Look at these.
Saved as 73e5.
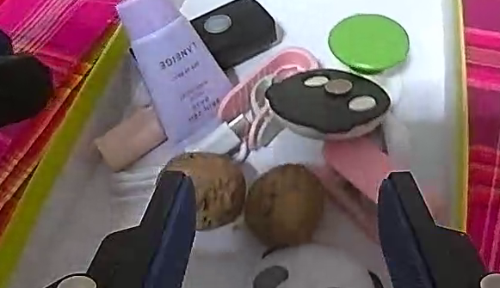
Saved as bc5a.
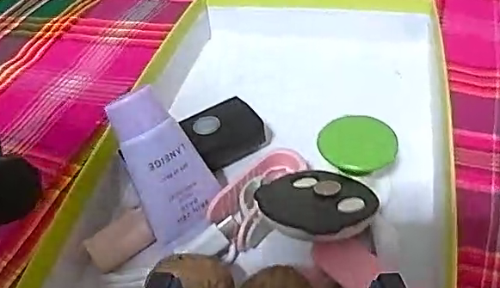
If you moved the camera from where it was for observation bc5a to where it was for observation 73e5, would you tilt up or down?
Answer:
down
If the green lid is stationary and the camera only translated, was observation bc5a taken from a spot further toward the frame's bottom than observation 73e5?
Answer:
no
